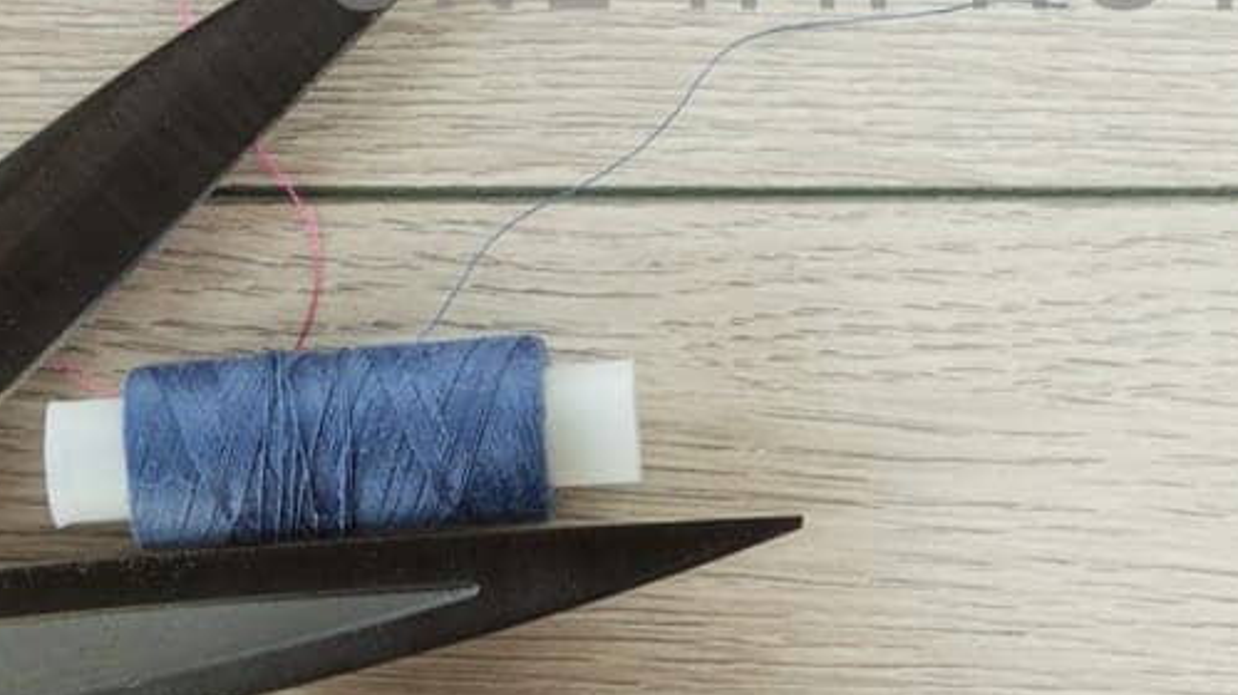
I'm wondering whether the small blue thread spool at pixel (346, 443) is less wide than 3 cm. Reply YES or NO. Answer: YES
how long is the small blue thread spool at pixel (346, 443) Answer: 5.7 cm
